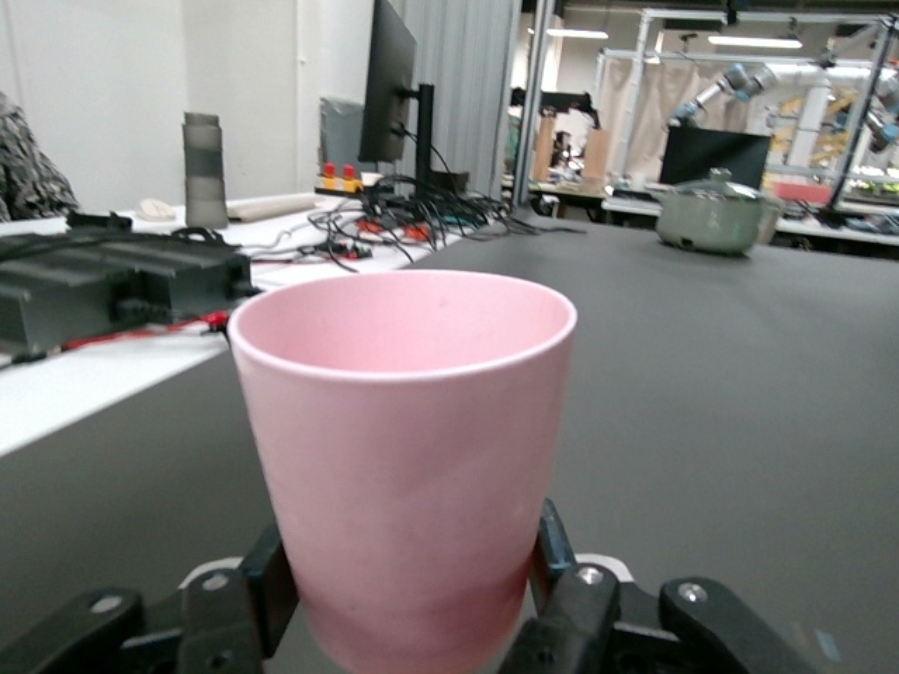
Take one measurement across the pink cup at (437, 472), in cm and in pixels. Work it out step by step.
Actual size ≈ 5.6 cm
Edges: (264, 472), (549, 472)
Size in pixels = 549 − 264 = 285 px
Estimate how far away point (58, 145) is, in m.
2.010
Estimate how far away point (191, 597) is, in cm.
10.8
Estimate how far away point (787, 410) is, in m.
0.472
